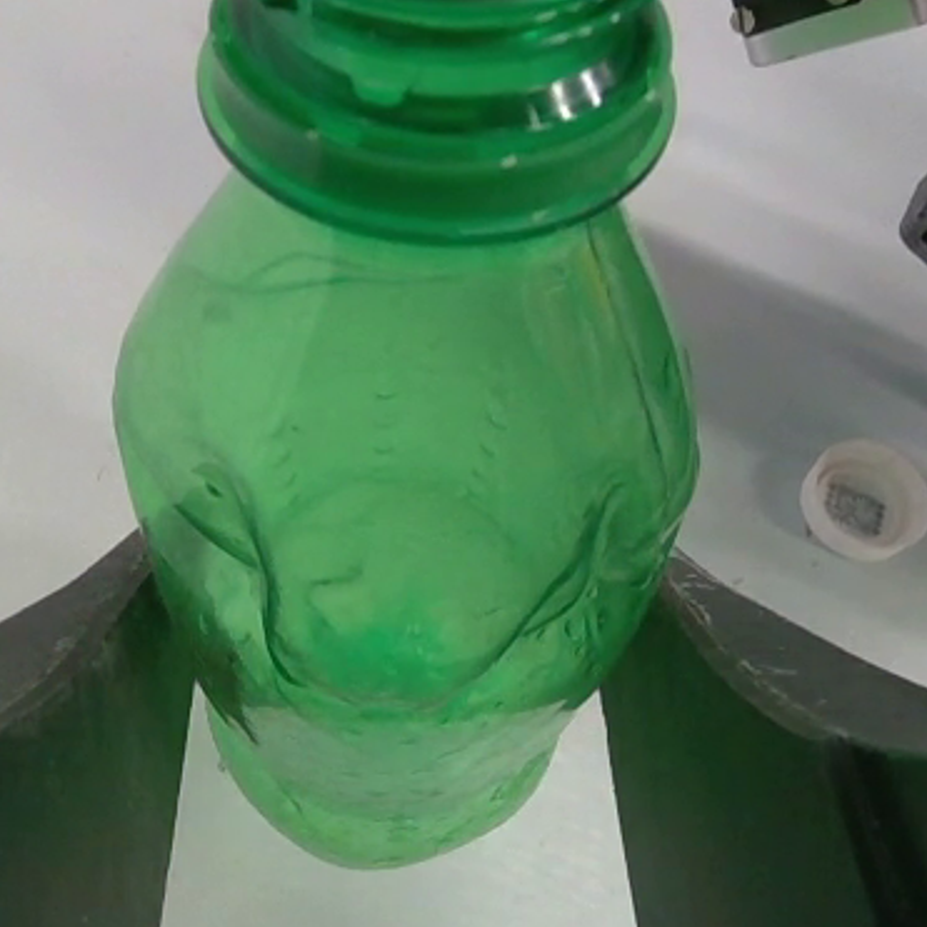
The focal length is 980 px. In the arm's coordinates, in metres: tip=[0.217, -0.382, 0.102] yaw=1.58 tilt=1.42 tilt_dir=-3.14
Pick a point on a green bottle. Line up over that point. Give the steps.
Green bottle: pixel (403, 408)
Going straight down, the gripper lands at: (403, 530)
Gap right in the image ~ -0.001 m
Gap up in the image ~ -0.021 m, ignoring height (the point only appears above the landing spot because of the viewpoint)
Image right, in the arm's axes = (cos(yaw), sin(yaw)) = (cos(1.58), sin(1.58)) = (-0.009, 1.000)
Image up, in the arm's axes = (-sin(yaw), cos(yaw)) = (-1.000, -0.009)
Move = gap right * image right + gap up * image up = -0.001 * (-0.009, 1.000) + (-0.021) * (-1.000, -0.009) = (0.021, -0.001) m
Target = tip + move = (0.217, -0.382) + (0.021, -0.001) = (0.238, -0.383) m
Distance to move = sqrt(0.021**2 + (-0.001)**2) = 0.021 m
Lined up to begin with (within 0.02 m)? 0.021 >= 0.02, so no
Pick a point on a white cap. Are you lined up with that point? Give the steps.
White cap: pixel (865, 495)
Going straight down, the gripper lands at: (403, 530)
Gap right in the image ~ 0.122 m
Gap up in the image ~ 0.051 m
Image right, in the arm's axes = (cos(yaw), sin(yaw)) = (cos(1.58), sin(1.58)) = (-0.009, 1.000)
Image up, in the arm's axes = (-sin(yaw), cos(yaw)) = (-1.000, -0.009)
Move = gap right * image right + gap up * image up = 0.122 * (-0.009, 1.000) + 0.051 * (-1.000, -0.009) = (-0.052, 0.122) m
Target = tip + move = (0.217, -0.382) + (-0.052, 0.122) = (0.165, -0.260) m
Distance to move = sqrt((-0.052)**2 + 0.122**2) = 0.133 m
Lined up (within 0.02 m)? 0.133 >= 0.02, so no
